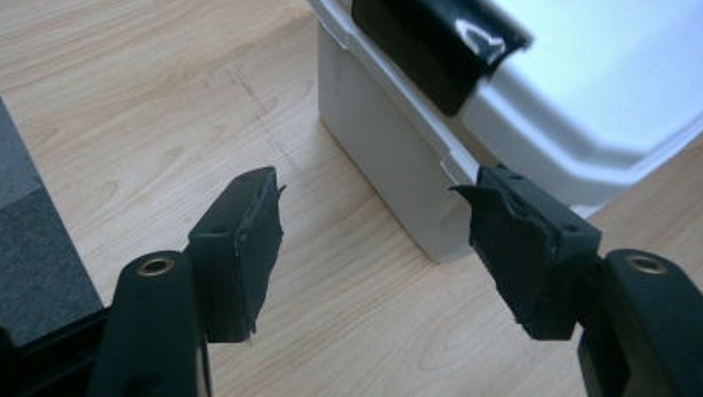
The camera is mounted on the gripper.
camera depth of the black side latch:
13.7 cm.
